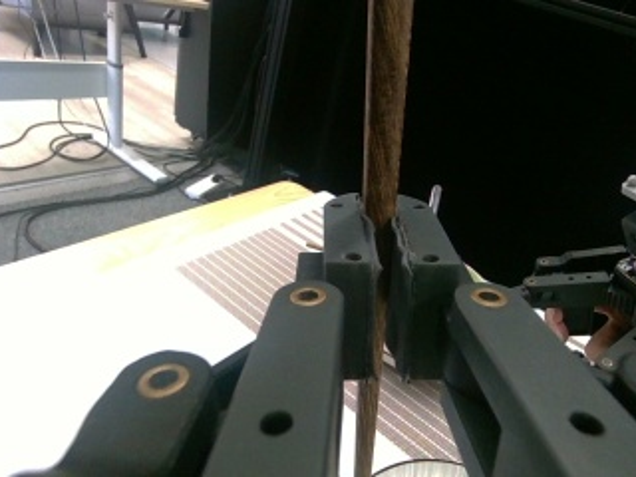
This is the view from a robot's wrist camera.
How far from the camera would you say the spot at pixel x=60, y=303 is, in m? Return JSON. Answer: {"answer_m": 0.389}
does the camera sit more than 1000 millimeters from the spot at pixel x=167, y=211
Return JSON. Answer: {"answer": true}
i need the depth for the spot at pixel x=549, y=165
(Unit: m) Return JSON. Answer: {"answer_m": 1.159}
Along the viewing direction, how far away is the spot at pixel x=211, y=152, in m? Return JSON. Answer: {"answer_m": 2.177}
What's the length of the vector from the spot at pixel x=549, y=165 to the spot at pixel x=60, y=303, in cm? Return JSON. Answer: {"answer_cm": 119.1}
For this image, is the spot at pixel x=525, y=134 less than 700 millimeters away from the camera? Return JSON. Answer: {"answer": false}
